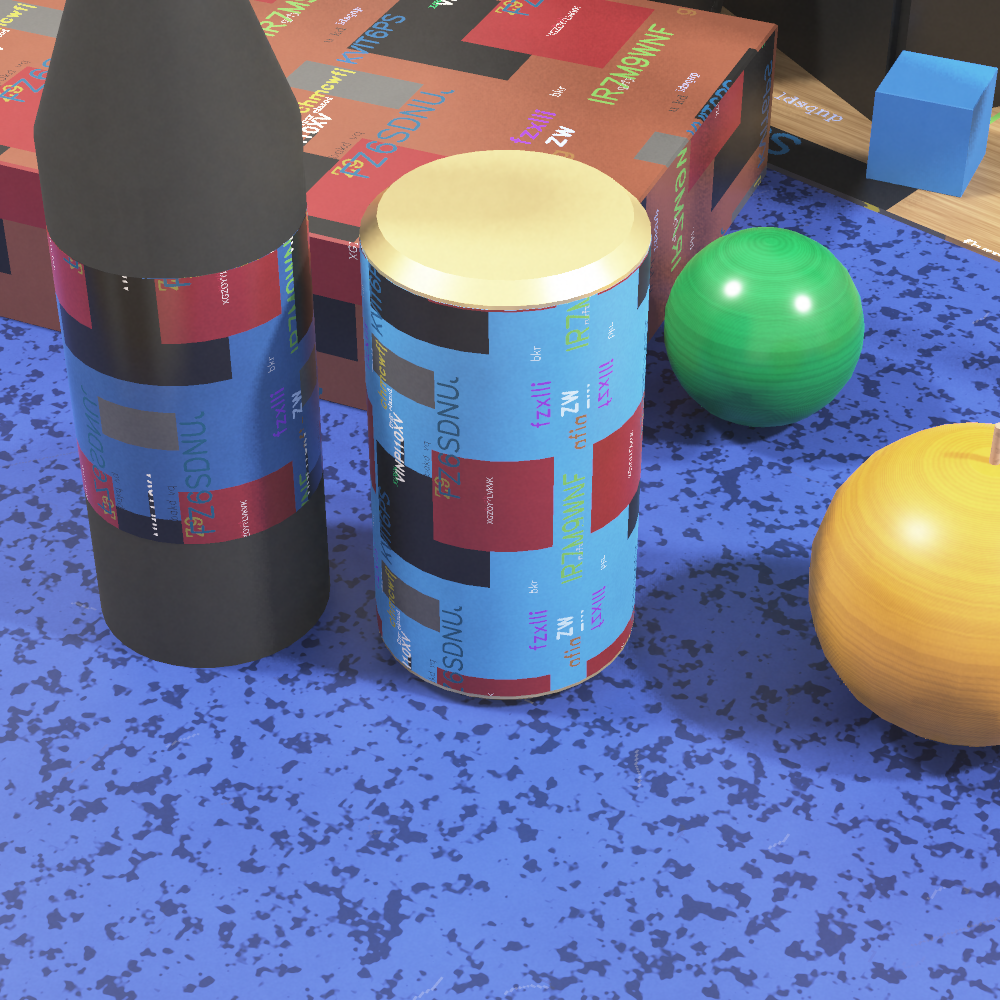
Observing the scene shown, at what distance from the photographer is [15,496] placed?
0.621 meters

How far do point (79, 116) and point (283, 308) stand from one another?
65 mm

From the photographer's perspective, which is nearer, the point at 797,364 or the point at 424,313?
the point at 424,313

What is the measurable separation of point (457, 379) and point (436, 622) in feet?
0.240

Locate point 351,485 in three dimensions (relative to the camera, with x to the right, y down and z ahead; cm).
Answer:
(-4.1, -0.4, 62.4)

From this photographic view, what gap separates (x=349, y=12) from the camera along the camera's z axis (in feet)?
2.413

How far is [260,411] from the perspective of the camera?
1.718 ft

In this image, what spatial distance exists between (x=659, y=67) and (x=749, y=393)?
0.139 metres

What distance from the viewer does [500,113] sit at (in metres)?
0.679

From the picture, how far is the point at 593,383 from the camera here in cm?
49.9

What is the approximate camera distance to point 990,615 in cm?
49.5

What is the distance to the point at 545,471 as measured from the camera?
50.8cm

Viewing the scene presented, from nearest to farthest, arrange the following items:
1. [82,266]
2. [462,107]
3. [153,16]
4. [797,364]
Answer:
[153,16]
[82,266]
[797,364]
[462,107]

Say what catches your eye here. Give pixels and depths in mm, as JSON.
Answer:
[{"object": "can", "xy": [505, 418], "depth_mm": 497}, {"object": "block", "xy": [931, 123], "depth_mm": 736}]

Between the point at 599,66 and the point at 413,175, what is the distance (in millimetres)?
204

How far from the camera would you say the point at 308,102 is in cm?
68.5

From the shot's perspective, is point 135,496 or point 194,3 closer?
point 194,3

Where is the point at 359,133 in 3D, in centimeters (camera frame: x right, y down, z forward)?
(-4.2, -11.0, 66.9)
